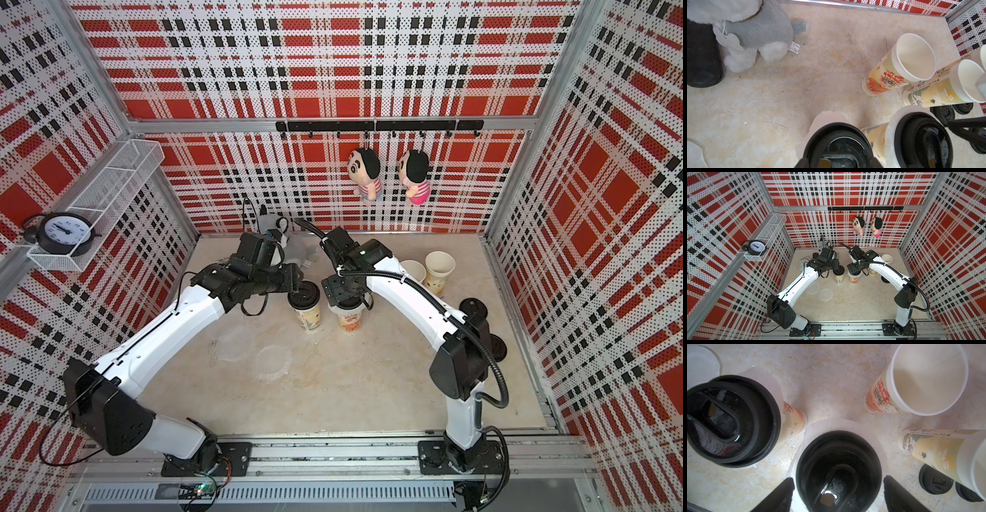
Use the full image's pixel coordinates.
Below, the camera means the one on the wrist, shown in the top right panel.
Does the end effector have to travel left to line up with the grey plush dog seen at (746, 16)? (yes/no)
yes

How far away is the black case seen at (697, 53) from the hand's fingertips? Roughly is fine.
The black case seen at (697, 53) is 14 in away.

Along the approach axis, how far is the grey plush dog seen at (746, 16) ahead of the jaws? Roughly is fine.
Roughly 7 in.

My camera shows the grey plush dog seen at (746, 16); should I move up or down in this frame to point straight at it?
Up, toward the grey plush dog seen at (746, 16).

